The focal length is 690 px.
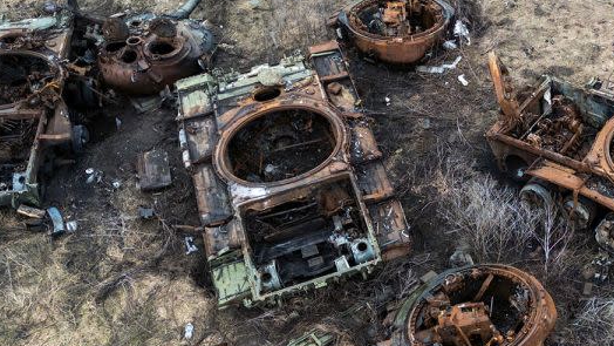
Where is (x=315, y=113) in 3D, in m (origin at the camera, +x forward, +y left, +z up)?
(8.75, -0.13, 0.75)

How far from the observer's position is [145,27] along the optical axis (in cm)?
1068

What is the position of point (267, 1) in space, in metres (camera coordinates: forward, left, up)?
(11.90, 0.64, 2.91)

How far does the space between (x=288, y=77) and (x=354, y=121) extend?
49.2 inches

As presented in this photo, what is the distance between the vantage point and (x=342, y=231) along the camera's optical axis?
7.91m

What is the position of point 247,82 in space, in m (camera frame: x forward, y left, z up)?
(9.41, 0.77, 1.21)

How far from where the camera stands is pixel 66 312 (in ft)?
26.8

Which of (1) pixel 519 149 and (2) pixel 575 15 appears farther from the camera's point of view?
(2) pixel 575 15

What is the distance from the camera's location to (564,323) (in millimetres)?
6936

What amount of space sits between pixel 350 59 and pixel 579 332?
561cm

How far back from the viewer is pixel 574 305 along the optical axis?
279 inches

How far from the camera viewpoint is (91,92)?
10431 millimetres

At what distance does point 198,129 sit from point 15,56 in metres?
3.25

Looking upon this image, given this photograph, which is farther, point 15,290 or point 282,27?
point 282,27

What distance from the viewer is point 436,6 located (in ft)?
34.2

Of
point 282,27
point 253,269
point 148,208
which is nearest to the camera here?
point 253,269

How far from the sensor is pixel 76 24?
36.7 feet

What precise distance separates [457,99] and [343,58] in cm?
173

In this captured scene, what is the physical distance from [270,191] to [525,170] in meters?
3.01

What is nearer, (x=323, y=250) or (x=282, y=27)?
(x=323, y=250)

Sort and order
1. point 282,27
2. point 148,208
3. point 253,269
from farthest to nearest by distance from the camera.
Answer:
point 282,27 > point 148,208 > point 253,269

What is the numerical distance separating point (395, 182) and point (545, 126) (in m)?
2.01

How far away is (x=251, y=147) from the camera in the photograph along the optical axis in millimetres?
9105
